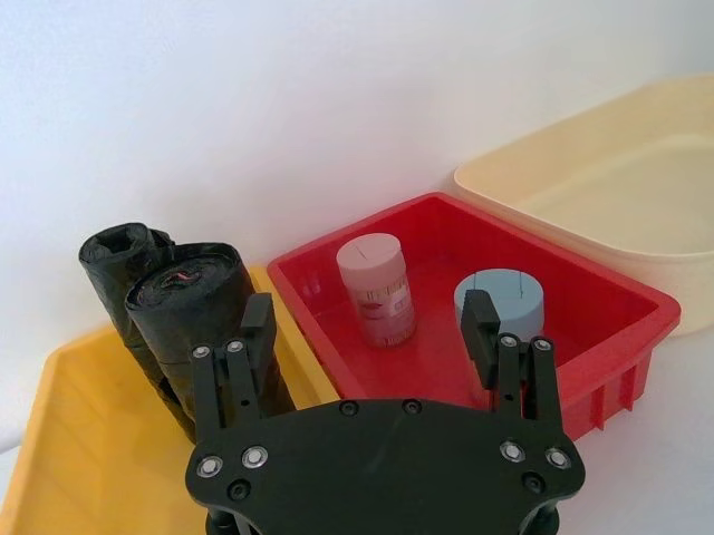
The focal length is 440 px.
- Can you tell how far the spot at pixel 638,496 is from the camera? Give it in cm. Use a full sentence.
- Seen from the camera, the spot at pixel 638,496 lies at a depth of 22.9 cm.
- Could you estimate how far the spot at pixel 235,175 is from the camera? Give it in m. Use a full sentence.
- The spot at pixel 235,175 appears at a camera distance of 0.372 m.
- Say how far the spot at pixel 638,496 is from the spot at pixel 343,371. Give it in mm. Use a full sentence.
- Going straight from the spot at pixel 638,496 to the spot at pixel 343,371 covers 170 mm.
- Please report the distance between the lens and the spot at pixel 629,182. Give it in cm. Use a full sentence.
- Seen from the camera, the spot at pixel 629,182 lies at a depth of 53.2 cm.
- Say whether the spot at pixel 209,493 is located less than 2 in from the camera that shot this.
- no
